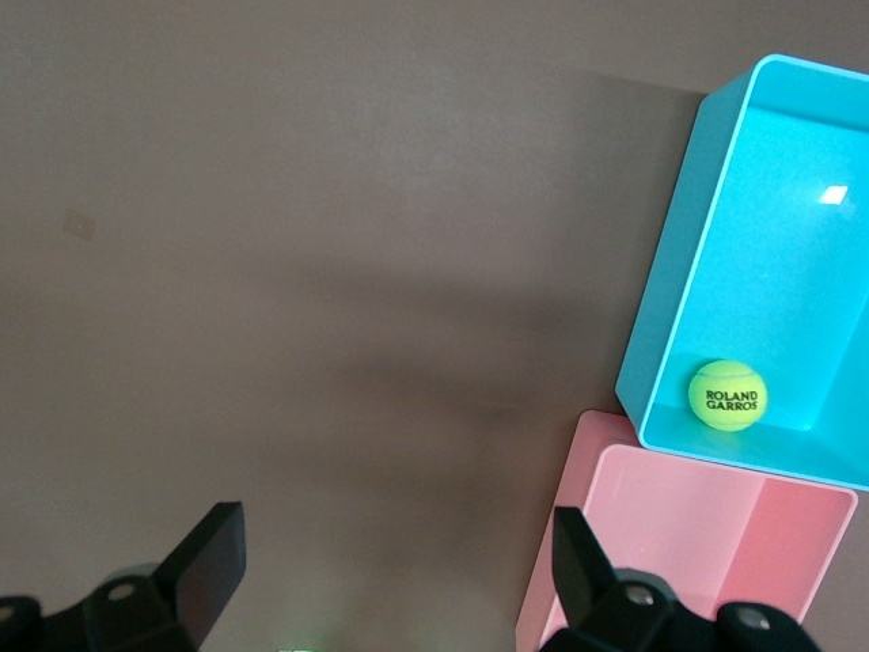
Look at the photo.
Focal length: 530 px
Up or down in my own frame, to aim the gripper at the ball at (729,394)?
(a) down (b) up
(a) down
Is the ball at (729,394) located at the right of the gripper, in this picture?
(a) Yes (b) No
(a) Yes
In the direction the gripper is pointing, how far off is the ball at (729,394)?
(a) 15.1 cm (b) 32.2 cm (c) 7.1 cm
(b) 32.2 cm
